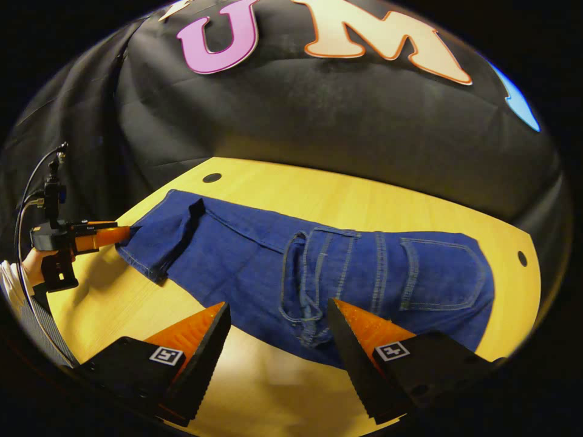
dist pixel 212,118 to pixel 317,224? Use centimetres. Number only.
44.3
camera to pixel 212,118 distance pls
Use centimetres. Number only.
45.0
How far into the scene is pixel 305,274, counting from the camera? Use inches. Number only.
8.4
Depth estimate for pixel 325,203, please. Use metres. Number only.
0.407
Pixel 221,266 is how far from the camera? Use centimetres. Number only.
27.7
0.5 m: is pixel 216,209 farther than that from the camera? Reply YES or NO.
NO.
